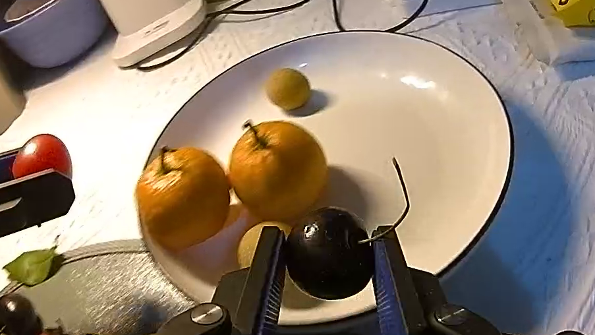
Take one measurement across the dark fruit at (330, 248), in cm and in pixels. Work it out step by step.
Actual size ≈ 2.7 cm
Endpoints: (330, 207), (330, 299)
Size in pixels = 299 - 207 = 92 px
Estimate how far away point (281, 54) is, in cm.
24.4
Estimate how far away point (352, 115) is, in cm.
22.1
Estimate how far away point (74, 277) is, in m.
0.186
